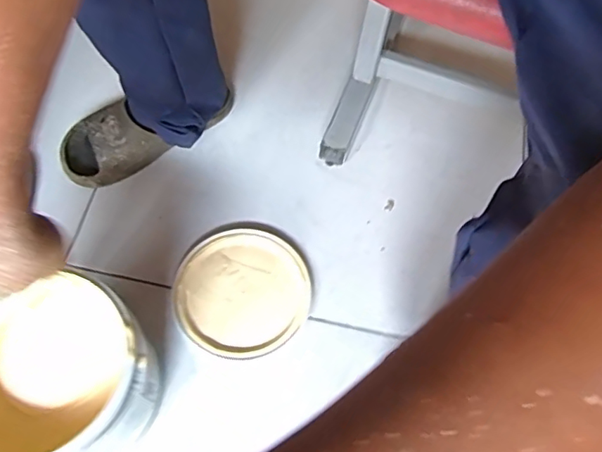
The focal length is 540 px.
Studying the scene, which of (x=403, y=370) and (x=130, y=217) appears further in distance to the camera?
(x=130, y=217)

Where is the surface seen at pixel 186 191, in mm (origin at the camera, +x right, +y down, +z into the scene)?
(-164, -49, 763)

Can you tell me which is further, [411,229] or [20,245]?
[411,229]

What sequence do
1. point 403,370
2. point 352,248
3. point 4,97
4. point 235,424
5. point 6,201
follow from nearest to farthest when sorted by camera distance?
1. point 403,370
2. point 4,97
3. point 6,201
4. point 235,424
5. point 352,248

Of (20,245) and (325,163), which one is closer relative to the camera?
(20,245)

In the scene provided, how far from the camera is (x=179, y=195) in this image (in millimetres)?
760

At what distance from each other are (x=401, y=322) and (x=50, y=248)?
17.38 inches

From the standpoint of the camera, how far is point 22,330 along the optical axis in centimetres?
52.8

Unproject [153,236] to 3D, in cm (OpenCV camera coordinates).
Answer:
(-20.3, 1.5, 73.3)

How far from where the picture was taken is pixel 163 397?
0.639 m

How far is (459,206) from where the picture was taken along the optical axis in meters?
0.756

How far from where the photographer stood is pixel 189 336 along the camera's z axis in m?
0.660

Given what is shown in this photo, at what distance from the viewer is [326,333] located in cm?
67.2

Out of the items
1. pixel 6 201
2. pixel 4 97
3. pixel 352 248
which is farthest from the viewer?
pixel 352 248

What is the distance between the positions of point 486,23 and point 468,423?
0.383m

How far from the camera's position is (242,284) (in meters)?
0.695

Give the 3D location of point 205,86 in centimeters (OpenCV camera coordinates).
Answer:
(-13.0, -18.9, 72.7)

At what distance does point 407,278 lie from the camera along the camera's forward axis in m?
0.711

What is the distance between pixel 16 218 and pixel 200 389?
0.372 m

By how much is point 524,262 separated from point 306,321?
540 millimetres

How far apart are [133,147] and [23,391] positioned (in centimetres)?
34.2

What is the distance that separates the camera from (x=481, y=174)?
784 mm

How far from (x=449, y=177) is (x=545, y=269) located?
2.190 ft
